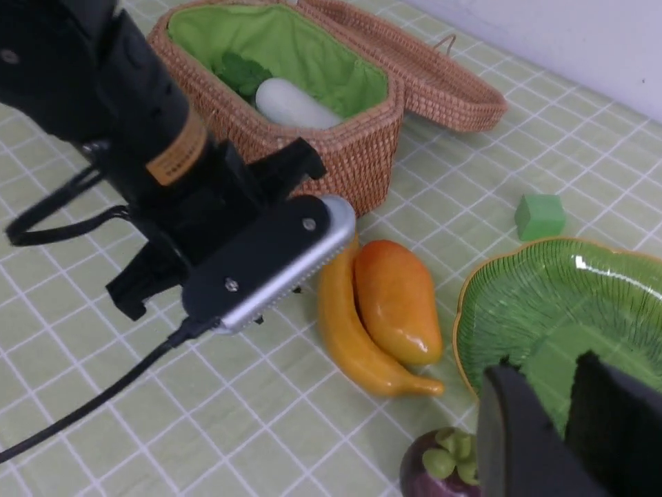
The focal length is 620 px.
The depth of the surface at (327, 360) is 52.5 centimetres.
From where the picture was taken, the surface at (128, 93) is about 28.2 centimetres away.
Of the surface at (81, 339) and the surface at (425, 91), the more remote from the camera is the surface at (425, 91).
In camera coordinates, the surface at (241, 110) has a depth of 53.5 centimetres.
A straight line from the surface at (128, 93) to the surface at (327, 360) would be 30.6 centimetres long.
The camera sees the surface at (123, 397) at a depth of 48.5 centimetres.
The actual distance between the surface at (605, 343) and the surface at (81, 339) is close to 45.2 centimetres.
